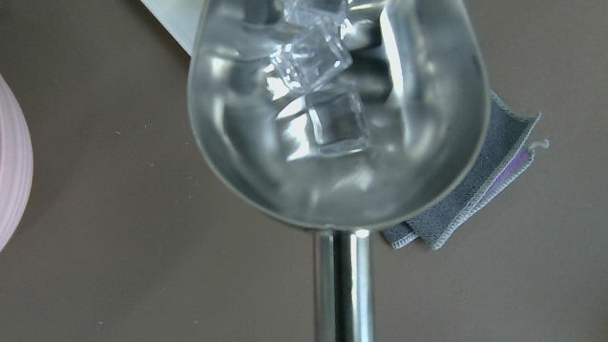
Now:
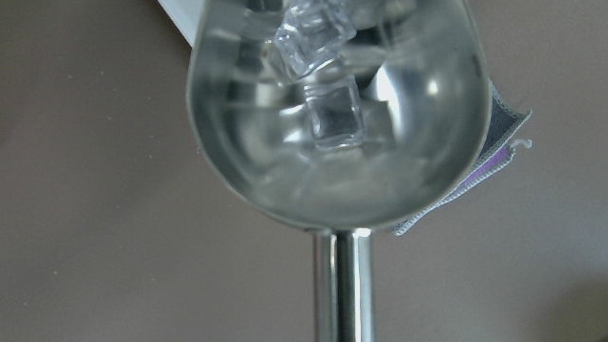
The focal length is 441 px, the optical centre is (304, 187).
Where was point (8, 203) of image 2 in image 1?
[58, 255]
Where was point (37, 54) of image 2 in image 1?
[90, 118]
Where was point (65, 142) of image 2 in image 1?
[112, 192]
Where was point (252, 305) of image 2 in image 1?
[299, 341]
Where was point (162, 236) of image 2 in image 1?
[204, 274]
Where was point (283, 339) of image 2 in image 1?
out of view
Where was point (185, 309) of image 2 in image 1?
out of view
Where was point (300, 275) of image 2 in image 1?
hidden
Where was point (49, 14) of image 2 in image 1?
[100, 84]
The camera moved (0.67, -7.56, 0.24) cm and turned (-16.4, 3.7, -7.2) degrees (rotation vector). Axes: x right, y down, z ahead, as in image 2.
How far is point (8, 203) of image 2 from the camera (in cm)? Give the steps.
Same point in image 1: (58, 255)
Lens distortion: small
Without the rotation = (58, 255) rotated by (16.4, -3.7, 7.2) degrees = (18, 93)
Parallax in y = 93 − 203 = -110 px
Pixels from centre = 93 − 187 = -94 px
Depth = (focal length × move down − pixels from centre × move ahead) / parallax = (441 × (-7.56) − (-94) × 0.24) / (-110) = (-3333.96 − (-22.56)) / (-110) = -3311.4 / (-110) = 30.1 cm
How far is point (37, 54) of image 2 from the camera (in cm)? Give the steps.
Same point in image 1: (90, 118)
Lens distortion: small
Without the rotation = (90, 118) rotated by (16.4, -3.7, 7.2) degrees = (49, -60)
Parallax in y = -60 − 54 = -114 px
Pixels from centre = -60 − 187 = -247 px
Depth = (focal length × move down − pixels from centre × move ahead) / parallax = (441 × (-7.56) − (-247) × 0.24) / (-114) = (-3333.96 − (-59.28)) / (-114) = -3274.68 / (-114) = 28.7 cm
